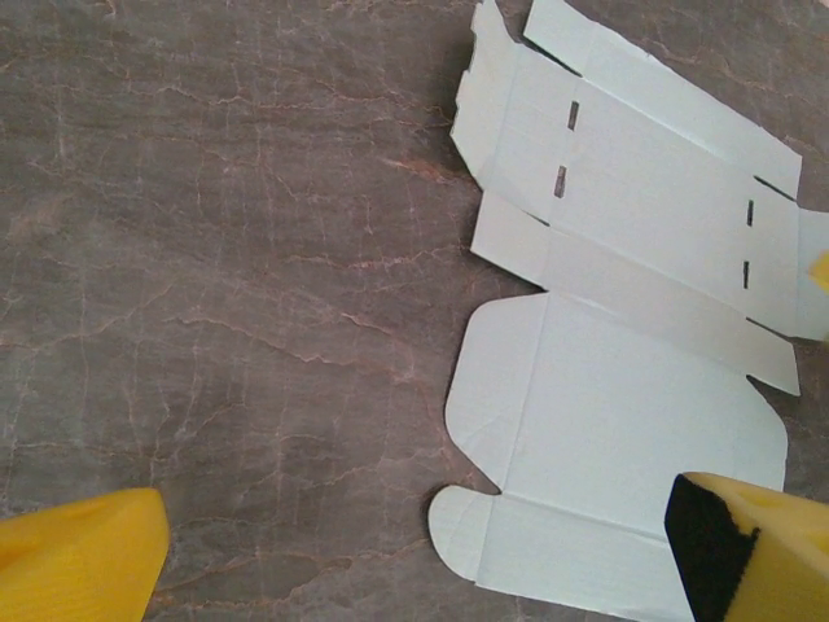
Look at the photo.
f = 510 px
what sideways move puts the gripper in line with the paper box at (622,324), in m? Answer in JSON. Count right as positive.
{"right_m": 0.113}
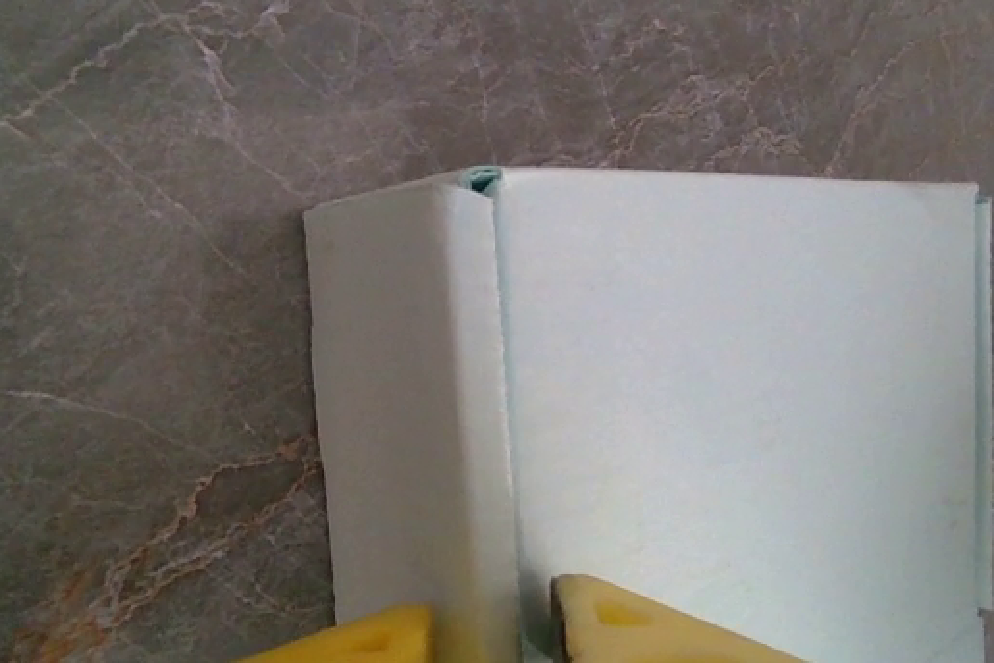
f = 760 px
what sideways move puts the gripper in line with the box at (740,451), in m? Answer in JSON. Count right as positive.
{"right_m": 0.039}
